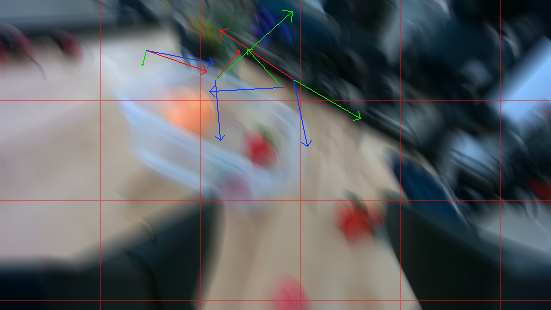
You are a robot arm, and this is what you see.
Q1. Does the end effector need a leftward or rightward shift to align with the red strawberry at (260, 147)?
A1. Left

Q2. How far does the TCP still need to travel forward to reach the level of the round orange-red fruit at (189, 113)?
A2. Roughly 0.215 meters

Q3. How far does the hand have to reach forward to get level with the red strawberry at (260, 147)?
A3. Roughly 0.218 meters

